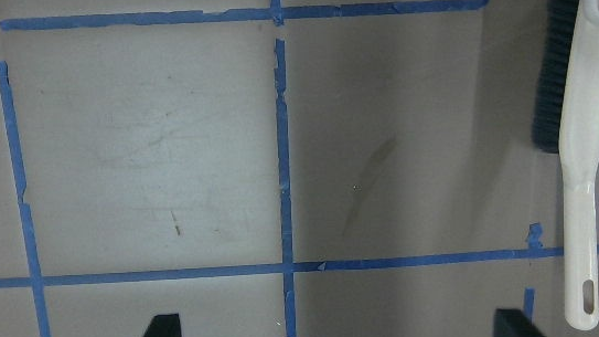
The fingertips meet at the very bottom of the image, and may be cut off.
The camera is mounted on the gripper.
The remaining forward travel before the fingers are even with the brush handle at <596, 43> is 25.8 cm.
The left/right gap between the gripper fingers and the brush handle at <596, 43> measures 22.4 cm right.
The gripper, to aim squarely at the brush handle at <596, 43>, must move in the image up.
